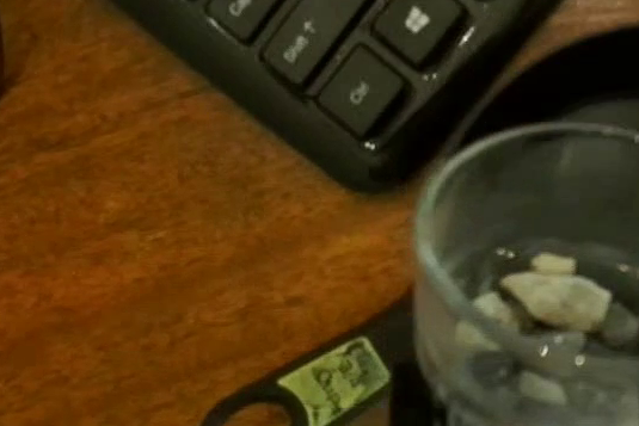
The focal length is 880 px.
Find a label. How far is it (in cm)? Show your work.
Location: (345, 377)
Endpoints: (301, 403), (377, 356)
Size in the image = √((377 - 301)² + (403 - 356)²) = 89 px
Real size ≈ 2.4 cm
Distance from the camera = focal length × real size / size in the image = 880 × 2.4 / 89 = 23.7 cm
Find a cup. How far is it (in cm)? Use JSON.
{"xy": [600, 248], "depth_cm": 15.0}
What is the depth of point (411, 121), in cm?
23.6
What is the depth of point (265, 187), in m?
0.258
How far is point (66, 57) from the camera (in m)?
0.261
